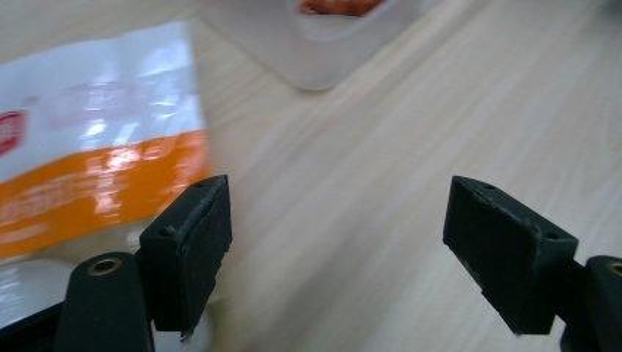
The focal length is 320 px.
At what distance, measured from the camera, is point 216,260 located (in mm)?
83

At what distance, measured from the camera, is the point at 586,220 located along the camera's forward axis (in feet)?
0.577

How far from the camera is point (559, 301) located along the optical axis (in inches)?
2.66

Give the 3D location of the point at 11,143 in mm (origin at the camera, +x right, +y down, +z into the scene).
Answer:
(-144, -16, 152)

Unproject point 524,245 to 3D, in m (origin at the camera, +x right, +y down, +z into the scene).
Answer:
(0.047, 0.015, 0.069)

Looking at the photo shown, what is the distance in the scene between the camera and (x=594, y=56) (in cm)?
23.4

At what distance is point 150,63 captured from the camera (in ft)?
0.515

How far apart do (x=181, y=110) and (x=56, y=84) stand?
6.5 cm

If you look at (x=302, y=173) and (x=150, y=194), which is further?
(x=302, y=173)

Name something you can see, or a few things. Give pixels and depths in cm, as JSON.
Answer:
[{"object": "bag", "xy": [96, 147], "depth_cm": 14.3}]

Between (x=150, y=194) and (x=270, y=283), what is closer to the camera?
(x=150, y=194)

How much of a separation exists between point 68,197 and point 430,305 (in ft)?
0.568

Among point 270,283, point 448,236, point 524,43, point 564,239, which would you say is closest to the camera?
point 564,239

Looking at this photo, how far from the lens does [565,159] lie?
19.4 centimetres

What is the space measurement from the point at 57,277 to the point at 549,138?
27.5cm

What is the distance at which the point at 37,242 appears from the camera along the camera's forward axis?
0.445 feet

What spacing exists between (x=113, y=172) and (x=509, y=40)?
277 mm

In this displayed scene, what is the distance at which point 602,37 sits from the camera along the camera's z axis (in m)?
0.243
